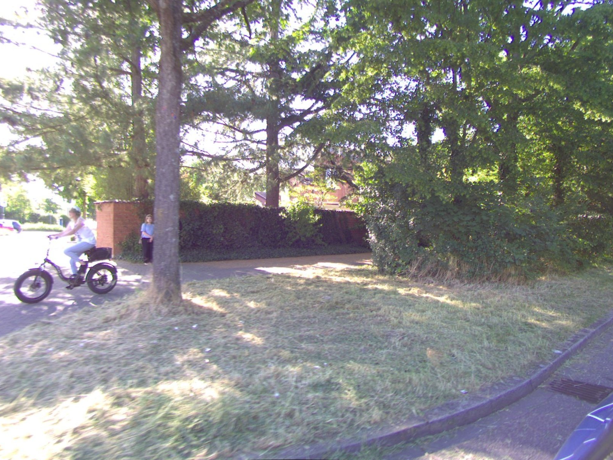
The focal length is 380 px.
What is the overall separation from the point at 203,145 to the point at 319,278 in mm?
5869

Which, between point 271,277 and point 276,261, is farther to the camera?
point 276,261

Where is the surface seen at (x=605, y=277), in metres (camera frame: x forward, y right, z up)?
(10.49, 8.00, -1.23)

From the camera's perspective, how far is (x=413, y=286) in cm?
796

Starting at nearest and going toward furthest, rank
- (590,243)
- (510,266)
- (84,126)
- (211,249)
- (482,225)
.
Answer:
(482,225), (510,266), (84,126), (590,243), (211,249)

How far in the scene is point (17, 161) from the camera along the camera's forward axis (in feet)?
28.4

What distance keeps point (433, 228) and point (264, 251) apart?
305 inches

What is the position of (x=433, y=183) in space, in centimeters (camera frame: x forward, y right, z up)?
(773, 256, 90)

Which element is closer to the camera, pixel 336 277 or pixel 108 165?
pixel 336 277

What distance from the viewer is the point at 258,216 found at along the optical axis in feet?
55.9

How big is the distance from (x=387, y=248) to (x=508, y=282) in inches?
113

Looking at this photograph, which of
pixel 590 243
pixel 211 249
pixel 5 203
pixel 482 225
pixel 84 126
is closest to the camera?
pixel 482 225

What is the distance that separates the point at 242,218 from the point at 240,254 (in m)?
2.75

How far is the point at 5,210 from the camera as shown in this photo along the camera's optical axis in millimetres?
60089

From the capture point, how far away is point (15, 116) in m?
8.95

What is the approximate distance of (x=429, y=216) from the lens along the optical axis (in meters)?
8.84

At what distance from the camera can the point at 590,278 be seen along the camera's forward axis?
10.2 m

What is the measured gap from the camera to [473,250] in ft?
29.1

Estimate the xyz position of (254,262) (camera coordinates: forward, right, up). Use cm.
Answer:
(1284, -175, -106)

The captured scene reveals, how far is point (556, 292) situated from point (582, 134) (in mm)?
6214

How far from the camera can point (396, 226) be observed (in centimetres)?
978

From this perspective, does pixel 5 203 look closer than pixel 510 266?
No

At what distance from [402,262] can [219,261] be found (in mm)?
6116
